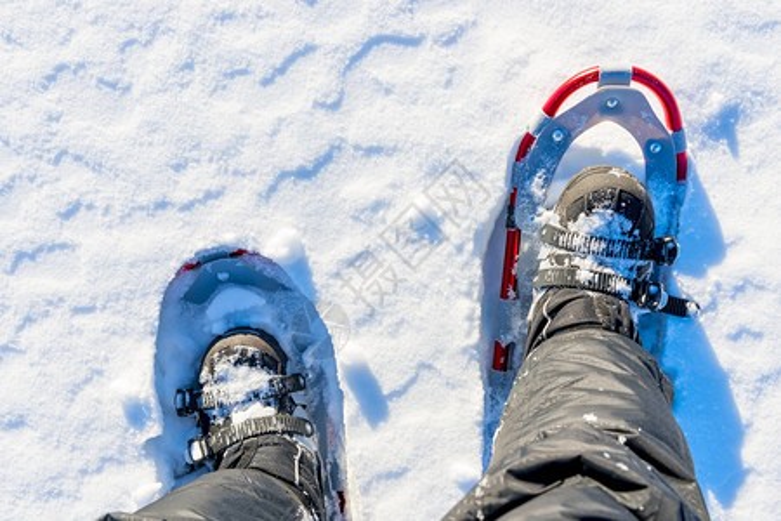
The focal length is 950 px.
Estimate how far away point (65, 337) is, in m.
1.126
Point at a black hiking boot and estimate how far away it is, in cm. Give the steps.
Position in the image: (601, 257)
Opposite edges: (582, 327), (623, 171)
Size in the image = √((623 - 582)² + (327 - 171)²) = 161 px
Physical size ≈ 18.3 cm
Distance = focal length × physical size / size in the image = 950 × 18.3 / 161 = 108.0 cm
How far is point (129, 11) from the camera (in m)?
1.152
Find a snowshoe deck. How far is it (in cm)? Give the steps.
Position in the image: (538, 183)
Opposite edges: (486, 454), (639, 68)
Size in the image = √((639 - 486)² + (454 - 68)²) = 415 px
Physical size ≈ 48.5 cm
Distance = focal length × physical size / size in the image = 950 × 48.5 / 415 = 111.0 cm
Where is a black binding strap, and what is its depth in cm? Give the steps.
Position in the image: (616, 289)
Opposite edges: (538, 271), (698, 308)
Size in the image = √((698 - 538)² + (308 - 271)²) = 164 px
Physical size ≈ 18.4 cm
Distance = focal length × physical size / size in the image = 950 × 18.4 / 164 = 106.6 cm
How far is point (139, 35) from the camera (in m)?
1.148
